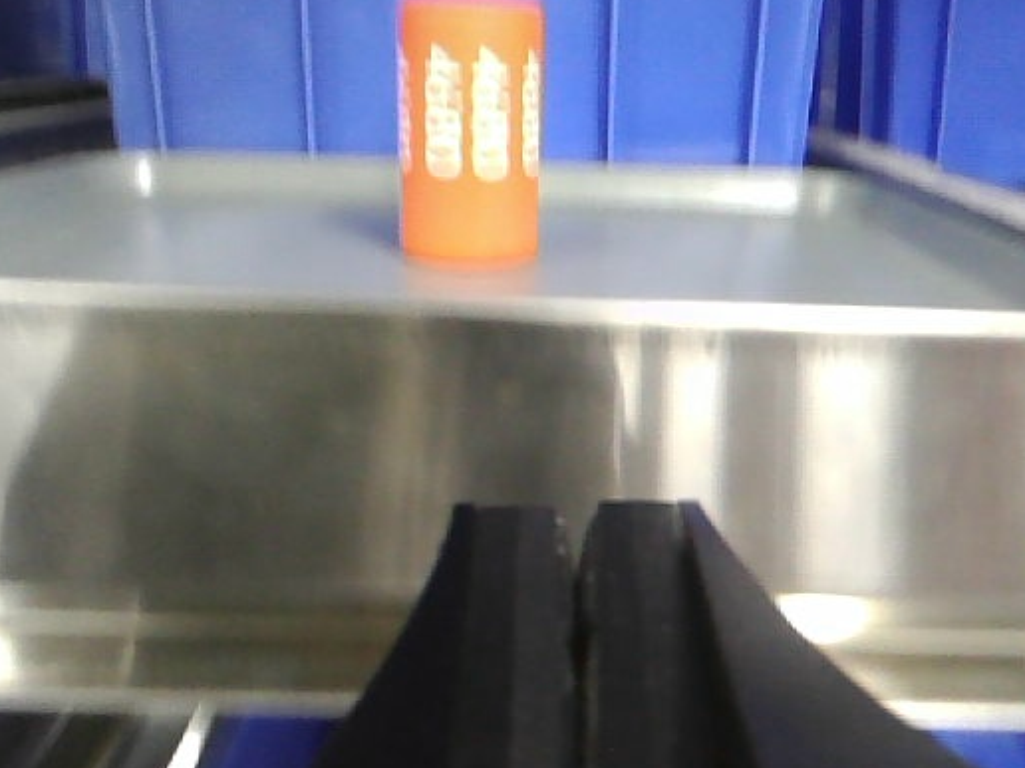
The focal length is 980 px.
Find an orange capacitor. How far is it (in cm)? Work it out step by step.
Position in the image: (471, 46)
Opposite edges: (400, 127), (539, 127)
Size in the image = 539 - 400 = 139 px
True size: about 4.4 cm
Distance = focal length * true size / size in the image = 980 * 4.4 / 139 = 31.0 cm
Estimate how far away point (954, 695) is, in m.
0.24
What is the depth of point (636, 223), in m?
0.41
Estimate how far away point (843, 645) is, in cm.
24.9
